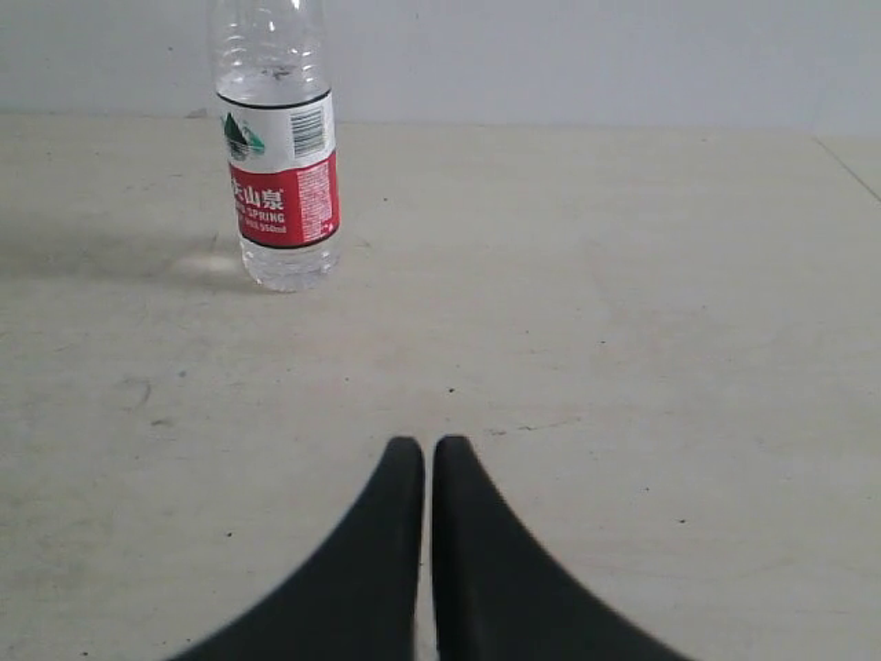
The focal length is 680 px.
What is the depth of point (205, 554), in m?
0.290
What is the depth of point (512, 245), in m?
0.490
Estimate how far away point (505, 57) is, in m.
0.617
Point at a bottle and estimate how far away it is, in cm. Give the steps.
Location: (267, 42)
Endpoints: (227, 148), (335, 136)
Size in pixels = sqrt((335 - 227)**2 + (148 - 136)**2) = 109 px
Actual size ~ 6.2 cm
Distance = focal length * actual size / size in pixels = 680 * 6.2 / 109 = 38.7 cm
